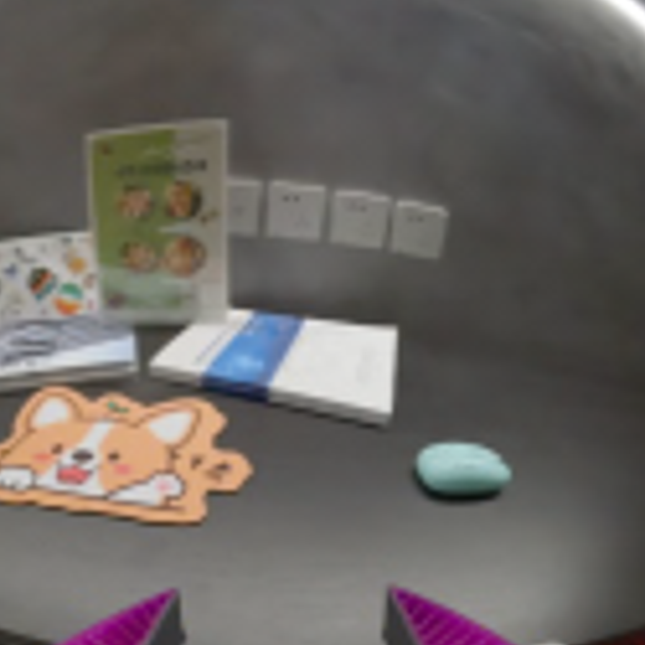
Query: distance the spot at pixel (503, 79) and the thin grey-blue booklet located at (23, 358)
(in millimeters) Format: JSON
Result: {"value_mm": 875}
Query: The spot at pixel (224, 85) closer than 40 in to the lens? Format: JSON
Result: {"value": true}
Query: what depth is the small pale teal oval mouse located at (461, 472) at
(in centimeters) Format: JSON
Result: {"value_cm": 40.9}
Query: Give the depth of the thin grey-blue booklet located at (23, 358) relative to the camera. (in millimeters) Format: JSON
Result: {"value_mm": 519}
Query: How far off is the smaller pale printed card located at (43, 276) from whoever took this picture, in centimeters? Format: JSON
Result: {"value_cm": 65.7}
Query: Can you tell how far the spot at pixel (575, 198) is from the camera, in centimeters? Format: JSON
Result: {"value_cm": 73.3}
